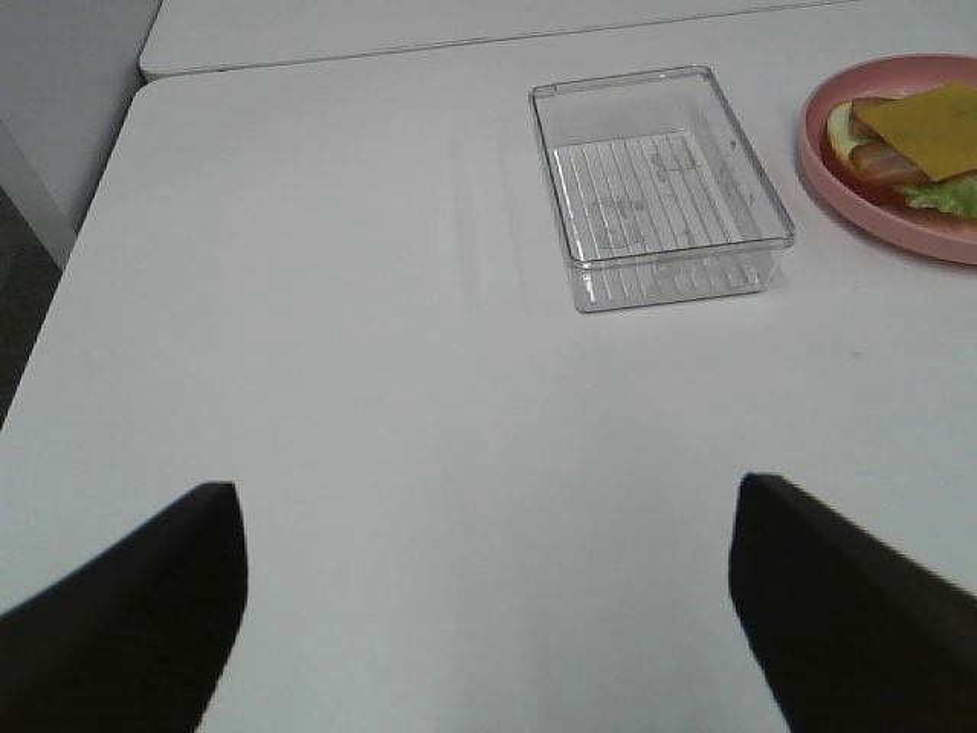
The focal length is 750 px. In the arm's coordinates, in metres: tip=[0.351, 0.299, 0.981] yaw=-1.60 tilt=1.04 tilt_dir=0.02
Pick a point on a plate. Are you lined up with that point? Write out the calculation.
Plate: at (921, 232)
Where the gripper would land if lowered straight down: below the picture
Error right in the picture ≈ 0.256 m
Error up in the picture ≈ 0.290 m
Picture right, in the arm's axes = (cos(yaw), sin(yaw)) = (cos(-1.60), sin(-1.60)) = (-0.029, -1.000)
Picture up, in the arm's axes = (-sin(yaw), cos(yaw)) = (1.000, -0.029)
Move = error right × picture right + error up × picture up = 0.256 × (-0.029, -1.000) + 0.290 × (1.000, -0.029) = (0.283, -0.264) m
Target = tip + move = (0.351, 0.299) + (0.283, -0.264) = (0.634, 0.035) m
Length of the move = √(0.283² + (-0.264)²) = 0.387 m
Lined up (within 0.02 m)? 0.387 ≥ 0.02, so no
